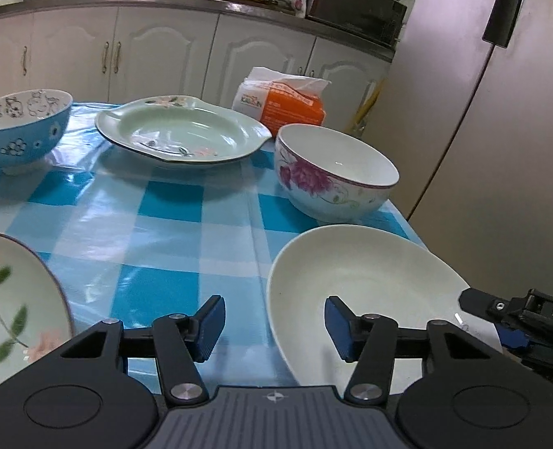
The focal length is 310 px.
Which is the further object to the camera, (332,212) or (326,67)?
(326,67)

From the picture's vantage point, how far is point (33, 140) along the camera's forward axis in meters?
0.187

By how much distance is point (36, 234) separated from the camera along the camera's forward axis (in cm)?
17.3

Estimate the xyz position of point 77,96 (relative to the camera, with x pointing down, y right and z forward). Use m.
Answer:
(-0.503, -0.777, 0.941)

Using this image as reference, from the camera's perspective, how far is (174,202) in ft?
0.807

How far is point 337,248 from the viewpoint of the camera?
210 millimetres

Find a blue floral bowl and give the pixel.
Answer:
[19, 130]

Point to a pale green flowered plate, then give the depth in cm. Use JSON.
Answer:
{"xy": [180, 132], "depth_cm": 34.3}

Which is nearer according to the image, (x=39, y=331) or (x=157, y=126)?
(x=39, y=331)

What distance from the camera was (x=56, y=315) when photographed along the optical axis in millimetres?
110

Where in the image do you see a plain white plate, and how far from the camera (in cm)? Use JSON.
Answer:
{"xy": [361, 293], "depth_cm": 19.6}

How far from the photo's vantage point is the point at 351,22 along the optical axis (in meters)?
1.122

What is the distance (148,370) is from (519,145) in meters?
0.605

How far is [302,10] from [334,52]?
256 mm

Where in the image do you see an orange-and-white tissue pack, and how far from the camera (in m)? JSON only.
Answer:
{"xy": [283, 99], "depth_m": 0.374}

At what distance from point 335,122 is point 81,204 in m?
1.224

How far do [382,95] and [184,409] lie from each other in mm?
963

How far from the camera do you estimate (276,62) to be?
41.85 inches

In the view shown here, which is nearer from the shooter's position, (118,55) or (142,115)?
(142,115)

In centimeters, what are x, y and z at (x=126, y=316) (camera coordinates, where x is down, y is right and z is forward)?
(5.1, -8.4, 15.3)

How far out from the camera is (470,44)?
1.633ft
